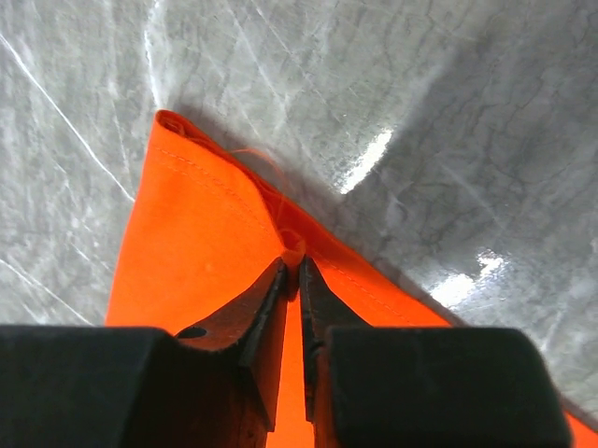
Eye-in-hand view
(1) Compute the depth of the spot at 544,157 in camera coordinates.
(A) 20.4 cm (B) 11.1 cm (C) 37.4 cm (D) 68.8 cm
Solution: (B)
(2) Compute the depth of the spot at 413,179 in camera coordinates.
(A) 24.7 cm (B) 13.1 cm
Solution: (B)
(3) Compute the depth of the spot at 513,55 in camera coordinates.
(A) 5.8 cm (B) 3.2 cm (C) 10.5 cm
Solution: (C)
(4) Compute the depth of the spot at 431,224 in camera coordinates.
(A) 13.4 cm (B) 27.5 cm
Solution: (A)
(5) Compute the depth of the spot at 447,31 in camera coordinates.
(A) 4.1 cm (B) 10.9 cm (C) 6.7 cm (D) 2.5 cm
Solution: (B)
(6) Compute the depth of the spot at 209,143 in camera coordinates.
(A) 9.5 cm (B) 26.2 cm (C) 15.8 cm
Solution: (C)
